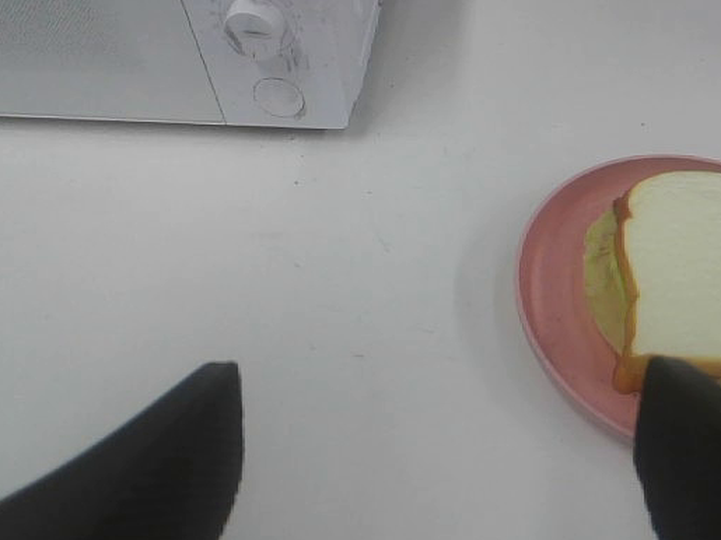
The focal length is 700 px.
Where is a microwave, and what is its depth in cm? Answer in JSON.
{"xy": [174, 21], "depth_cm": 46.0}
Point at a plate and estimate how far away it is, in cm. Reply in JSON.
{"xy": [569, 343], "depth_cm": 41.3}
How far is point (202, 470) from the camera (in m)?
0.101
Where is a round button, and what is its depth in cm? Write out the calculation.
Position in the image: (276, 95)
Opposite edges: (254, 97), (303, 97)
Size in pixels = 303 − 254 = 49 px
Physical size ≈ 3.6 cm
Distance from the camera = focal length × physical size / size in pixels = 700 × 3.6 / 49 = 51.4 cm
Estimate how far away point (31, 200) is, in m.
0.505
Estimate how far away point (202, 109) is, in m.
0.518
